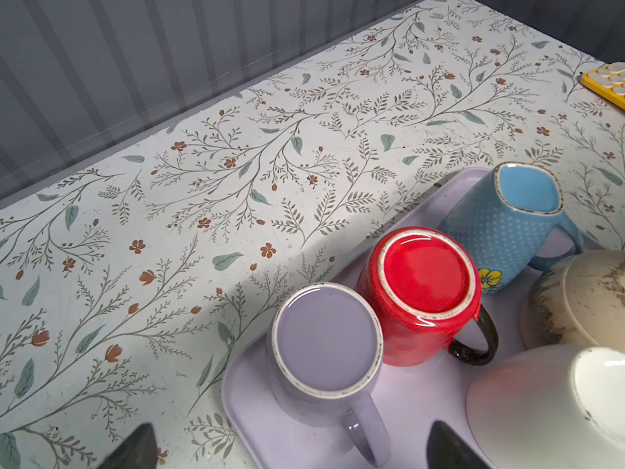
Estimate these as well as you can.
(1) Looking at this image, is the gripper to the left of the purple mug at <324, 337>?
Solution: yes
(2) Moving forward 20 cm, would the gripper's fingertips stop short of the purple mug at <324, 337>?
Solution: no
